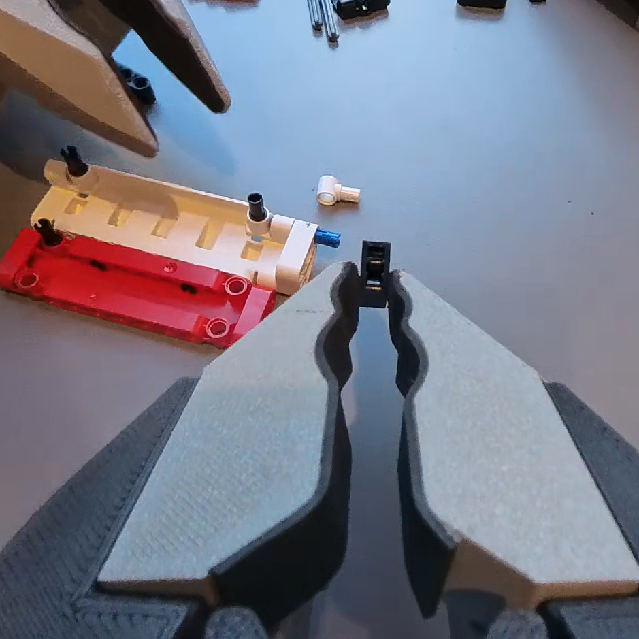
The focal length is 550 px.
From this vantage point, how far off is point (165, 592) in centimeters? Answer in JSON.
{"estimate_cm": 6.5}
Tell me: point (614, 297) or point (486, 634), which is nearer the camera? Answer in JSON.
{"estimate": "point (486, 634)"}
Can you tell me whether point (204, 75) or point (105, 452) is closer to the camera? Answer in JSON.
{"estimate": "point (105, 452)"}
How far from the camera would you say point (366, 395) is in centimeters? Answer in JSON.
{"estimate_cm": 17.2}
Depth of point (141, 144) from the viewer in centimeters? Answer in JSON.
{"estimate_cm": 15.9}
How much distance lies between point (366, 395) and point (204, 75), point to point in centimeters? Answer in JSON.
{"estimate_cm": 10.8}
